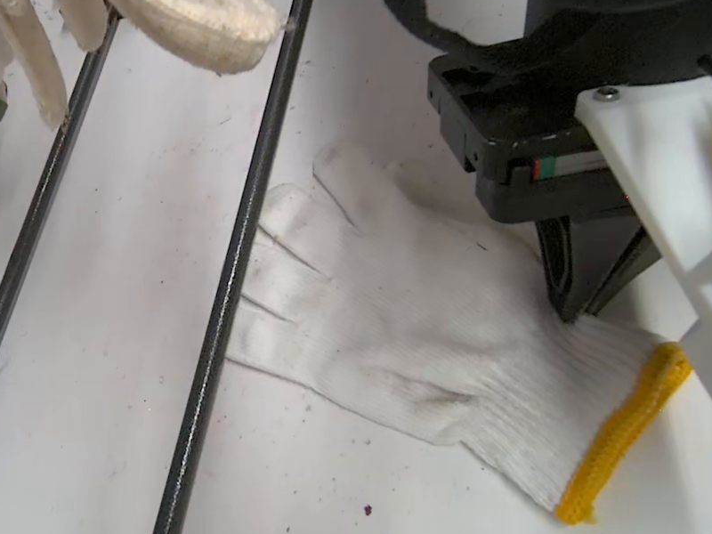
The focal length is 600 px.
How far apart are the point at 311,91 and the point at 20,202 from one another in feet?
0.82

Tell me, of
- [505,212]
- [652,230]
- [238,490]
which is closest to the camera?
[652,230]

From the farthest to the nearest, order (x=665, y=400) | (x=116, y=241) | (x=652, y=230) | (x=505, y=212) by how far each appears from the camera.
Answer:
(x=116, y=241) → (x=665, y=400) → (x=505, y=212) → (x=652, y=230)

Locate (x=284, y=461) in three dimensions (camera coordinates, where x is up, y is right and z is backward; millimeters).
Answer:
(-88, -36, -296)

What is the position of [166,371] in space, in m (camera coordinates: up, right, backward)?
(-0.057, -0.108, -0.334)

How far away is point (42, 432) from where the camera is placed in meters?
0.34

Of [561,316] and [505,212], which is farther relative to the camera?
[561,316]

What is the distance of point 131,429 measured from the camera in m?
0.32

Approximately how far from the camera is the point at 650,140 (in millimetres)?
193

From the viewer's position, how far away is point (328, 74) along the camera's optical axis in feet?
1.28

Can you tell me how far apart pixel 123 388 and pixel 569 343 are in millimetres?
226

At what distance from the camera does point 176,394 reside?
32.6 cm

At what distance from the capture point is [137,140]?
0.42 m

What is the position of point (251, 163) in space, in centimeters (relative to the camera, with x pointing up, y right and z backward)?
(5.9, -6.4, -36.4)

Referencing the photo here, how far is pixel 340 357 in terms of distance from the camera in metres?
0.31

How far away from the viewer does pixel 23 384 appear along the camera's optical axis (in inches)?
14.12

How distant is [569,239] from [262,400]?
153mm

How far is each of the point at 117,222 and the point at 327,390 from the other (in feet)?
0.64

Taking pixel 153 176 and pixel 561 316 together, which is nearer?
pixel 561 316

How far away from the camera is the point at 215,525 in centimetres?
29.1

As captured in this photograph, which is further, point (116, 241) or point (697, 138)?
point (116, 241)

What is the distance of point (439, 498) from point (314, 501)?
0.05 meters

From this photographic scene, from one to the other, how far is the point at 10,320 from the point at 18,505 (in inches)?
5.02
